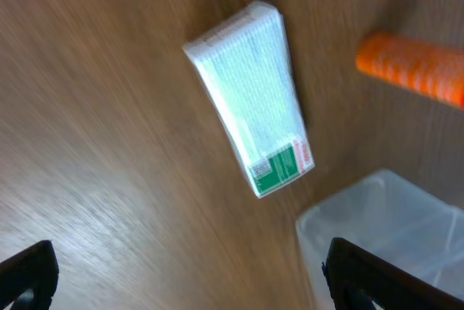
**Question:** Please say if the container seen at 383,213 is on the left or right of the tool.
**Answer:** right

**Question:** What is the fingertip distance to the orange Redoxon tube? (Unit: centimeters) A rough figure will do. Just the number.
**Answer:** 17

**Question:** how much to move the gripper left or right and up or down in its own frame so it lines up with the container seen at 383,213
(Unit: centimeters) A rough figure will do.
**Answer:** 17 to the right and 8 down

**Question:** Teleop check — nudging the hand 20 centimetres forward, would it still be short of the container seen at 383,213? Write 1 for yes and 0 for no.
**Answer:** 0

